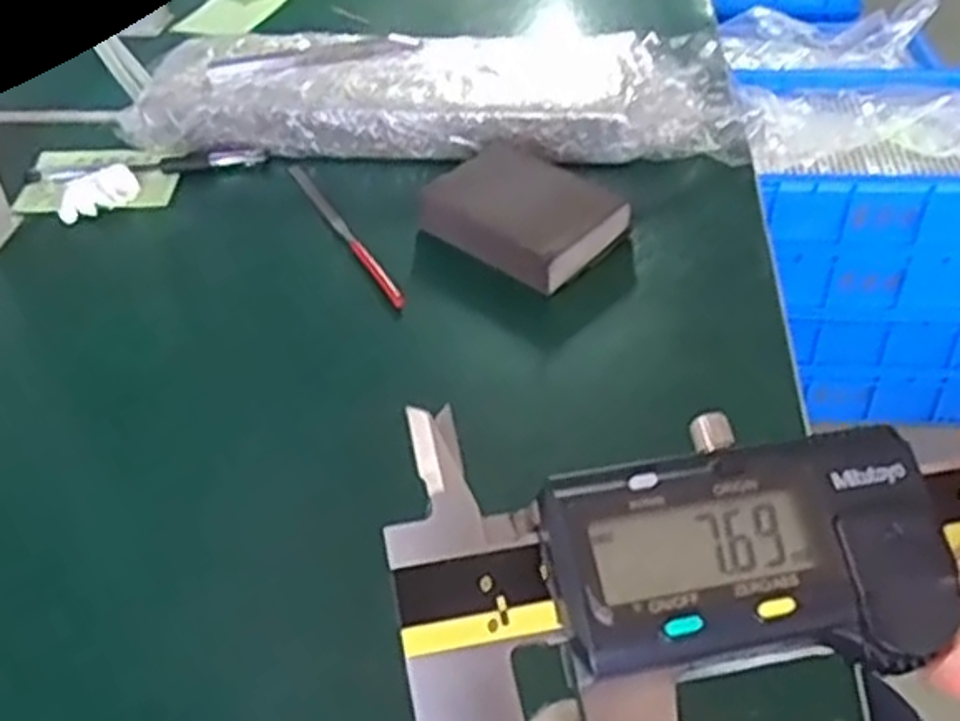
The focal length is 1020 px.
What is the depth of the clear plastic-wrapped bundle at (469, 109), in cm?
62.6
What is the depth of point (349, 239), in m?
0.565
